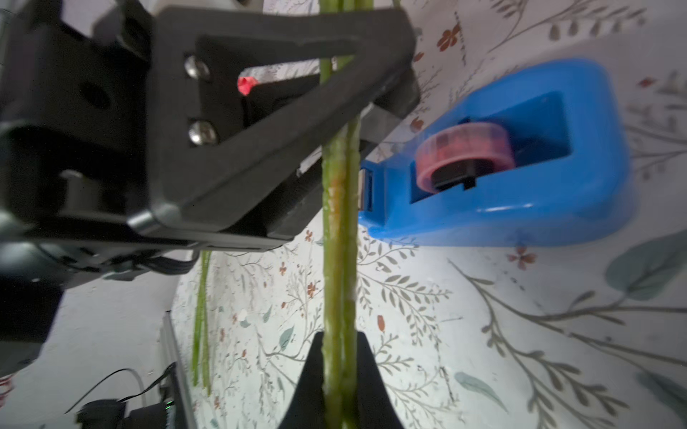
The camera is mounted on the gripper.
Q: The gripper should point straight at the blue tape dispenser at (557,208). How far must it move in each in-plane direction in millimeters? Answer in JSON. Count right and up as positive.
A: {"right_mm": 68, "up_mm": 55}
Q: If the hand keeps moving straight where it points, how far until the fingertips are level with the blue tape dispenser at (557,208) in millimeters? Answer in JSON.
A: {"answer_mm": 6}
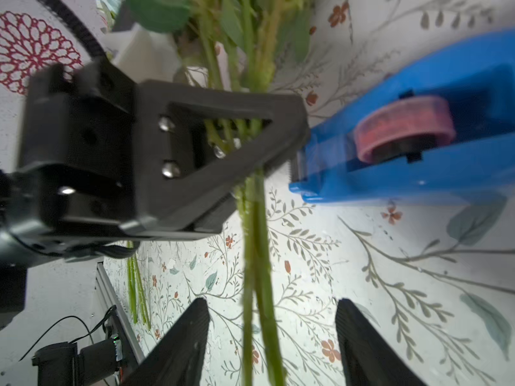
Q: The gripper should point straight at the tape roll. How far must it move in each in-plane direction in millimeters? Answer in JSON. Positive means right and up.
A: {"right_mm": 51, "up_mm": 70}
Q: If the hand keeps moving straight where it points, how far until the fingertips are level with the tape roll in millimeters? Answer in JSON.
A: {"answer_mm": 23}
